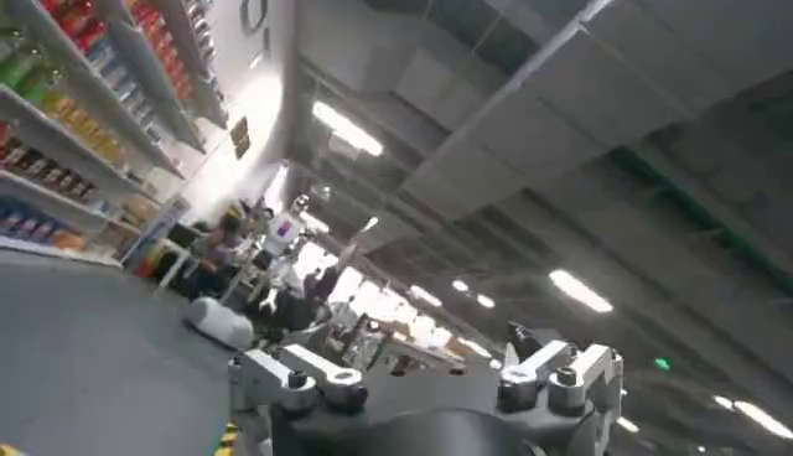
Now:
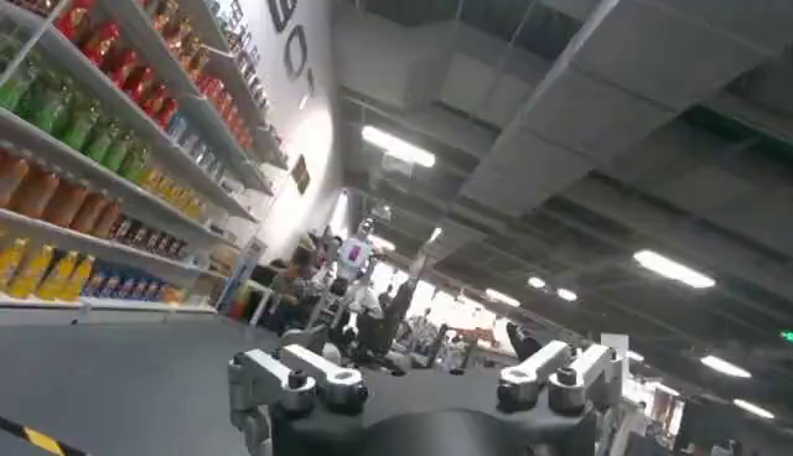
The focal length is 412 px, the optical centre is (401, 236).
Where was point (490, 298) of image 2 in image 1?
[414, 294]
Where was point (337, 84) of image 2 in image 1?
[295, 52]
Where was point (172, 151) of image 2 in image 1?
[92, 81]
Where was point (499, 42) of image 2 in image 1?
[462, 47]
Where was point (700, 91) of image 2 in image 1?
[629, 133]
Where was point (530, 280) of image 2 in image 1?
[455, 283]
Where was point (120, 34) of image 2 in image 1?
out of view
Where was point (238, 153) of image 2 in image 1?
[172, 100]
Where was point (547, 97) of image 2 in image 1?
[497, 110]
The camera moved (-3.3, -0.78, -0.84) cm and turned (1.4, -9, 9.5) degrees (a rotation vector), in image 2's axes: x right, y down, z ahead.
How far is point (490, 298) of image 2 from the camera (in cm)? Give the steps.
Same point in image 1: (414, 294)
Lens distortion: small
Without the rotation = (414, 294) rotated by (-1.4, 9, -9.5) degrees = (490, 297)
Shift in y = 297 − 298 = -1 px, too small to triangulate
Estimated depth ≈ 881.4 cm
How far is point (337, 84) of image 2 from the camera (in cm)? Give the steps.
Same point in image 1: (295, 52)
Lens distortion: small
Without the rotation = (295, 52) rotated by (-1.4, 9, -9.5) degrees = (336, 83)
Shift in x = 336 − 337 = -1 px, too small to triangulate
Estimated depth ≈ 635.9 cm
